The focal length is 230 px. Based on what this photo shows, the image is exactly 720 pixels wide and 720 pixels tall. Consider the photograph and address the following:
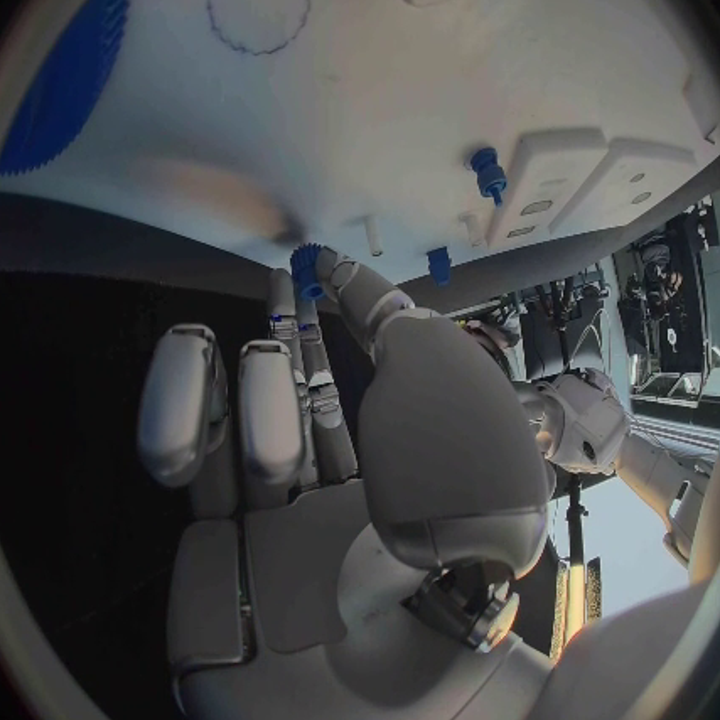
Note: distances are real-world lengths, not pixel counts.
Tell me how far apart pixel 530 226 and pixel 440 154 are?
11.9 cm

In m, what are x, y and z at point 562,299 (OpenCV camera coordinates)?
(0.717, -0.166, 0.606)

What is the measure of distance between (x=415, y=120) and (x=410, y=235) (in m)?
0.093

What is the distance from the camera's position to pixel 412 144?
0.244ft

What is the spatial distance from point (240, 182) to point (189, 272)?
104mm

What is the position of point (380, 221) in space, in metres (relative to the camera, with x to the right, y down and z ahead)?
(0.012, -0.068, 0.130)

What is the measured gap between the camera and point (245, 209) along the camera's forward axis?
0.089m

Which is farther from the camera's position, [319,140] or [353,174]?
[353,174]

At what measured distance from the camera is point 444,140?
0.239ft

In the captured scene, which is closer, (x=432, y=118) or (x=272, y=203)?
(x=432, y=118)

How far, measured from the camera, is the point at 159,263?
0.113 metres

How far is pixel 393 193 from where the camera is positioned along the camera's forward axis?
4.10 inches

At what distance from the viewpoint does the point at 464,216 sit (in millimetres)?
137

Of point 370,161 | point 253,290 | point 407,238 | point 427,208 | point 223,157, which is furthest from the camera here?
point 253,290

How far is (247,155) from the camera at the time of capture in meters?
0.062

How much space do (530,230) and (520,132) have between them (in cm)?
11.0

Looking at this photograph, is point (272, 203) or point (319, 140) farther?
point (272, 203)

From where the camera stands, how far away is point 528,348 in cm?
118.2

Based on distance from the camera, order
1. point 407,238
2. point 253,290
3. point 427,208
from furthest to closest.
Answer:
1. point 253,290
2. point 407,238
3. point 427,208

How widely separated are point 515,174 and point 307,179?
0.343ft

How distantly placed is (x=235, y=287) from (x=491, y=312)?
1.764 meters

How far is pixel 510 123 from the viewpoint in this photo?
0.202 feet

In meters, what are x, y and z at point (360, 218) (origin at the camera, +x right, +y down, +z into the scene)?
(0.000, -0.066, 0.122)
